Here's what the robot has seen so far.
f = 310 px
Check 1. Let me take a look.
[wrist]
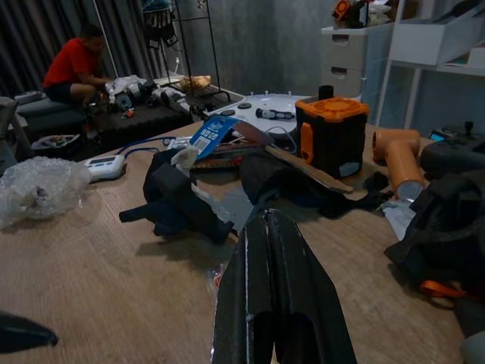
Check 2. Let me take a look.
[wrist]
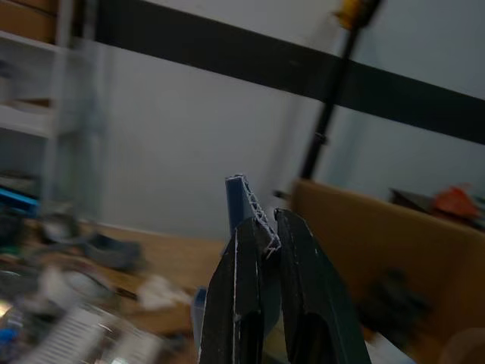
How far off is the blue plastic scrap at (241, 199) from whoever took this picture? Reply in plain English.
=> Approximately 12.1cm.
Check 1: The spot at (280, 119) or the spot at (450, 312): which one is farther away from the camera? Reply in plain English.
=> The spot at (280, 119) is more distant.
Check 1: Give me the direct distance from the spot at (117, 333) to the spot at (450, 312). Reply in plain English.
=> Looks like 26.1cm.
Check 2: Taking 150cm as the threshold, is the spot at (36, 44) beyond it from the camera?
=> No
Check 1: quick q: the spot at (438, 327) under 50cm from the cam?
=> Yes
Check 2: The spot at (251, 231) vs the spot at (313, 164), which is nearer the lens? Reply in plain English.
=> The spot at (251, 231), by the look of it.
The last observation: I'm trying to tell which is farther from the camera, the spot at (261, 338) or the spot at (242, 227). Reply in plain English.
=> It would be the spot at (242, 227).
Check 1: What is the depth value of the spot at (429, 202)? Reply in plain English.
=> The spot at (429, 202) sits about 23.8cm away.
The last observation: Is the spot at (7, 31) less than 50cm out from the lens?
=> No
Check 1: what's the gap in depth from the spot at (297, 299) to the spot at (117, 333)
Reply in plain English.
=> My estimate is 18.0cm.
